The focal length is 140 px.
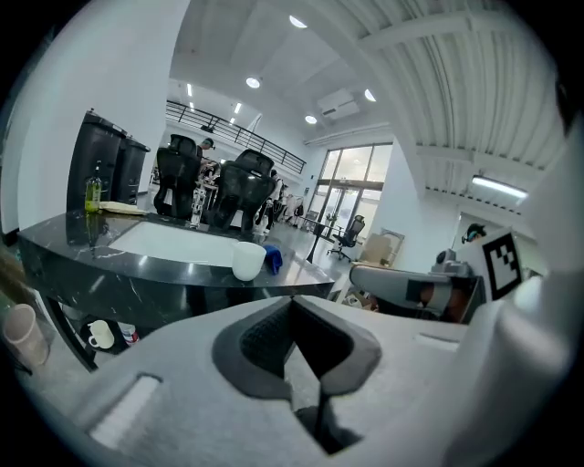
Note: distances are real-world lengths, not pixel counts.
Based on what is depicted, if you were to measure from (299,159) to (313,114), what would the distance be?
2.11 meters

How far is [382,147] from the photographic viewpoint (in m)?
4.16

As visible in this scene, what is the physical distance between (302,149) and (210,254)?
7122 mm

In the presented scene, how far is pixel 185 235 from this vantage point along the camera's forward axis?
0.46m

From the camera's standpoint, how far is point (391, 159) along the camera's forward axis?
140.96 inches

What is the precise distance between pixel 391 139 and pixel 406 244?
3.81 meters

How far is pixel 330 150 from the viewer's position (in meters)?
6.00

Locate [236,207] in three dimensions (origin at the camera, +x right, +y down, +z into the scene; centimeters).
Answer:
(-48.0, -20.8, 114.5)

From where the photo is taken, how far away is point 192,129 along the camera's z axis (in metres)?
3.54

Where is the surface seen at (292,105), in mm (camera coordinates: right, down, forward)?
(24, -5259, 4550)

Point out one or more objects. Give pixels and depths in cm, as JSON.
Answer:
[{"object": "cloth", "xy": [273, 259], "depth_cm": 48.1}, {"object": "mug", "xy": [248, 259], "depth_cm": 32.1}]

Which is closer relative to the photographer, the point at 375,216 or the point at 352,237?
the point at 352,237

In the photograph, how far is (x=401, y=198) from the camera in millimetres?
3306

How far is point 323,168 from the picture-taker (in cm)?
618.2

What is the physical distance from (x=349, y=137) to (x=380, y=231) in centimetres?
408.0

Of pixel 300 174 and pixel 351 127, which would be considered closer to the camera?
pixel 351 127

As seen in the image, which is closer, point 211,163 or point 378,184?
point 211,163

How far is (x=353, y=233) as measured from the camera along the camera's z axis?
10.546 feet
